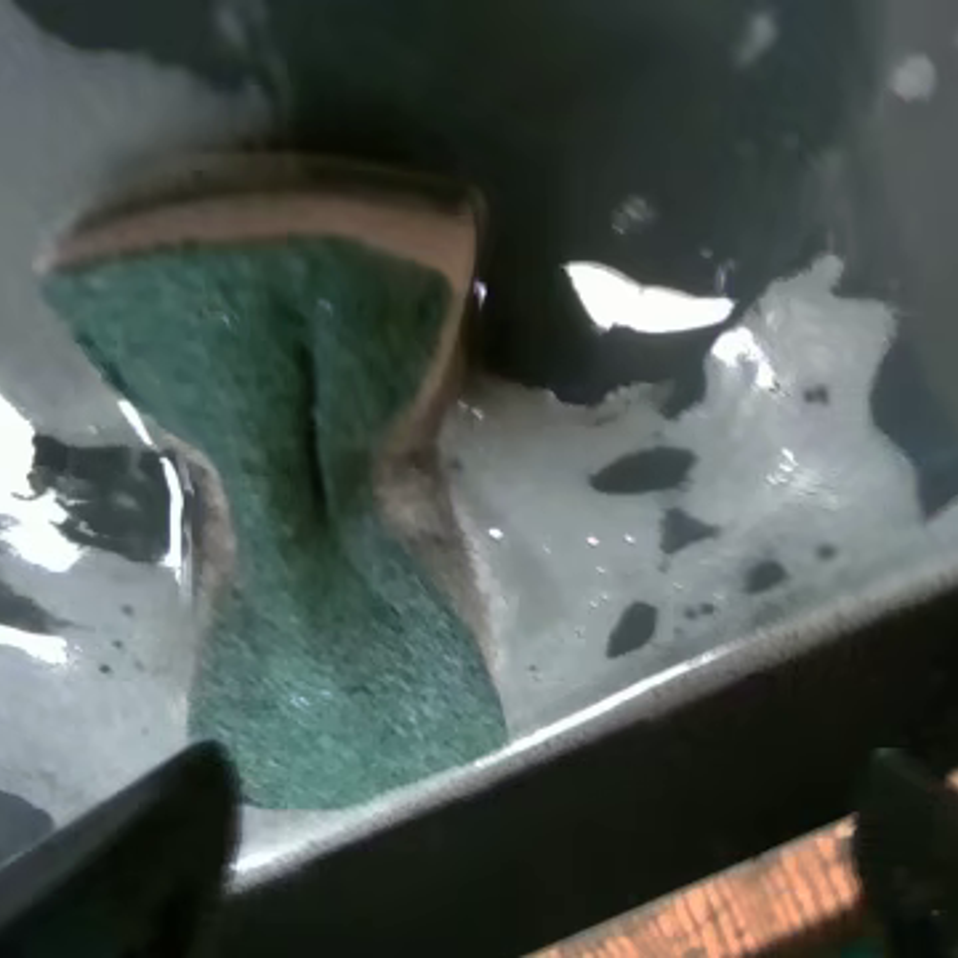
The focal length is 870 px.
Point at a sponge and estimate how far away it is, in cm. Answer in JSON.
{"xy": [256, 294], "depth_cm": 9.3}
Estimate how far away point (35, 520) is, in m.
0.133
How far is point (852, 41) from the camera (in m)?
0.123
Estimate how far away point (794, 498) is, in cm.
16.2
